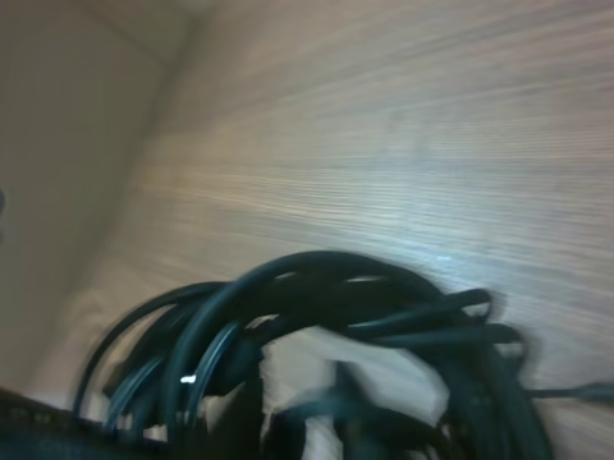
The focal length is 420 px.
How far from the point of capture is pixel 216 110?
571mm

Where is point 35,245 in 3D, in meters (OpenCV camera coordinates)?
(-0.464, 0.027, 0.698)

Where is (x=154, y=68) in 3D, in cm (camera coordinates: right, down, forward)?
(-28.8, -30.5, 77.4)

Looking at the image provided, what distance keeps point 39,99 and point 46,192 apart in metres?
0.15

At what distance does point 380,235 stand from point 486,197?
7.5 centimetres

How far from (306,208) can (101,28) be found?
60.0 centimetres

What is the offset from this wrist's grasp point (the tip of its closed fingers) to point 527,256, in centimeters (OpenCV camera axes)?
(11.5, -2.1, 11.9)

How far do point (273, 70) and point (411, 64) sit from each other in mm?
215

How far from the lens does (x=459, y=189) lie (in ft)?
0.84

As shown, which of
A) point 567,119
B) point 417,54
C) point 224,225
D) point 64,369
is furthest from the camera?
point 64,369

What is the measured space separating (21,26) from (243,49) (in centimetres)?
36.7

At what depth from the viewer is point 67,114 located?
695 mm

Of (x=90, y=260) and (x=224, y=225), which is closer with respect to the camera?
(x=224, y=225)

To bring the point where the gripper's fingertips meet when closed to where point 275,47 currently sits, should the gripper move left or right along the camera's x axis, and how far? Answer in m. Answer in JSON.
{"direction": "left", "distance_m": 0.037}

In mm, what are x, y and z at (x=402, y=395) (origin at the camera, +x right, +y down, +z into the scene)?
(54, 94, 235)

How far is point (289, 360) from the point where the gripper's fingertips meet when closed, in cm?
22.0

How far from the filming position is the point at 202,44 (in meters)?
0.72

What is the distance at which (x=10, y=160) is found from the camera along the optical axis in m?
0.66

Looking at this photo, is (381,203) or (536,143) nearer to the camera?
(536,143)

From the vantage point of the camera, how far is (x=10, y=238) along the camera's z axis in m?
0.67

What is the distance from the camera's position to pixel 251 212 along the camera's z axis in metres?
0.41

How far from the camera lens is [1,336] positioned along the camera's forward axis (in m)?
0.69

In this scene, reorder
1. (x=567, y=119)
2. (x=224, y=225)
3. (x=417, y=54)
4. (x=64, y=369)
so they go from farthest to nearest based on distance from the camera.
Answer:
(x=64, y=369)
(x=224, y=225)
(x=417, y=54)
(x=567, y=119)

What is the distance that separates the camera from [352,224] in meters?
0.31

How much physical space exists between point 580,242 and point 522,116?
8.5 cm

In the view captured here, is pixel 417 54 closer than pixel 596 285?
No

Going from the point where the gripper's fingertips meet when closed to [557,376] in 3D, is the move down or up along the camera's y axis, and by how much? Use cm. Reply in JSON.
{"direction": "down", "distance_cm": 3.2}
